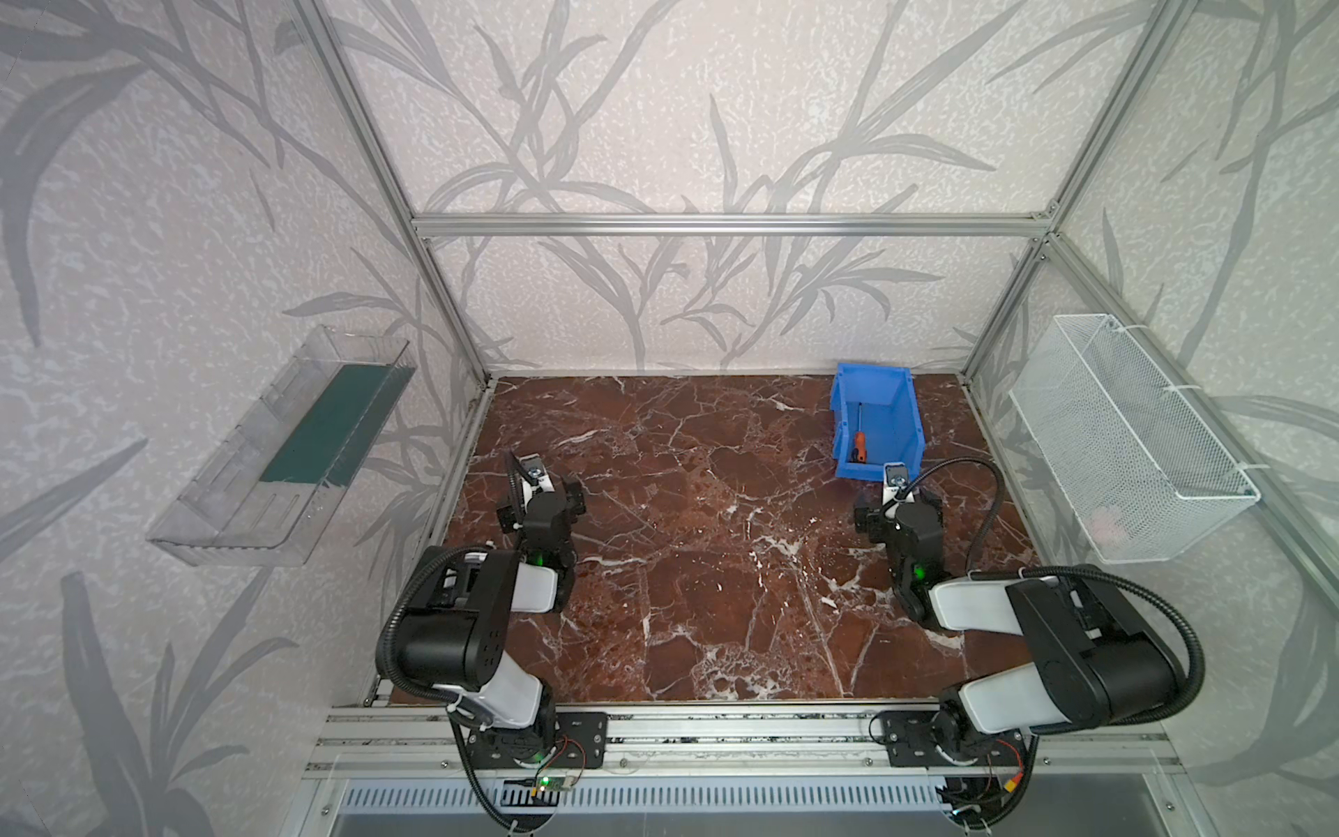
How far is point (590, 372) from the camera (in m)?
1.26
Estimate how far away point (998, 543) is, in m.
0.96
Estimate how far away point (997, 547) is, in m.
0.96
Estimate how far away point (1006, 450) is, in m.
1.15
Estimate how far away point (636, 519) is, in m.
0.99
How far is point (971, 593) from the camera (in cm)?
60.2
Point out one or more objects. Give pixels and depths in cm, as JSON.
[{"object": "aluminium frame crossbar", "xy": [1031, 225], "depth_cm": 96.0}, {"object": "white wire mesh basket", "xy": [1136, 468], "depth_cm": 65.6}]
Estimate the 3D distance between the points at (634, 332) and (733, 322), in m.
0.23
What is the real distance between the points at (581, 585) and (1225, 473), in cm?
93.6
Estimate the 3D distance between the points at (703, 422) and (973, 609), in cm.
67.0
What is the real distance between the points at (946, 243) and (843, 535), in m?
0.61
